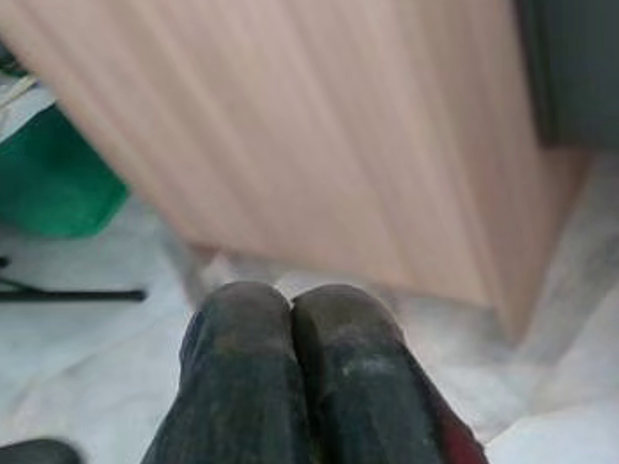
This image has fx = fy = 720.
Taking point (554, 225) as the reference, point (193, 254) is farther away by 29.7 cm.
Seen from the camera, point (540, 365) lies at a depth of 93.3 cm.
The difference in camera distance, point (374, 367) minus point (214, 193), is -91.0 cm.
